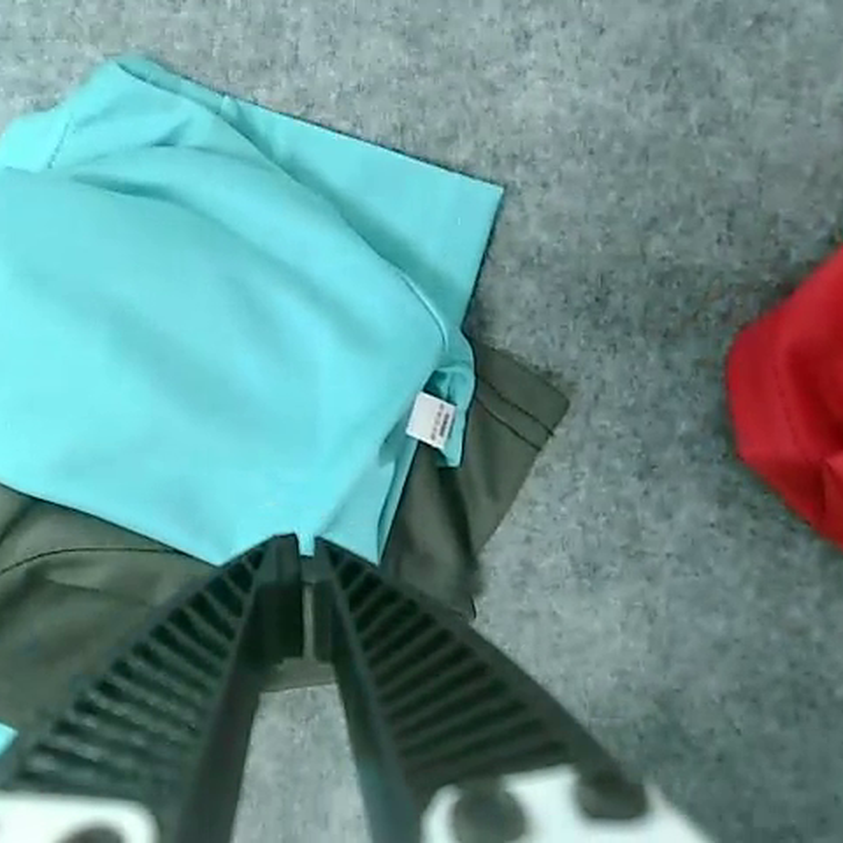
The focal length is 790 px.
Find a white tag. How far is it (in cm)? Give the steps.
Pixel: (432, 417)
Endpoints: (423, 441), (440, 398)
Size in pixels = sqrt((440 - 423)^2 + (441 - 398)^2) = 46 px
Physical size ≈ 1.3 cm
Distance = focal length * physical size / size in pixels = 790 * 1.3 / 46 = 22.3 cm
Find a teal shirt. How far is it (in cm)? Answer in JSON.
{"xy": [176, 320], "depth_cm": 20.0}
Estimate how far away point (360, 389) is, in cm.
20.6
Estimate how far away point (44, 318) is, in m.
0.19
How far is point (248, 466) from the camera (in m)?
0.20
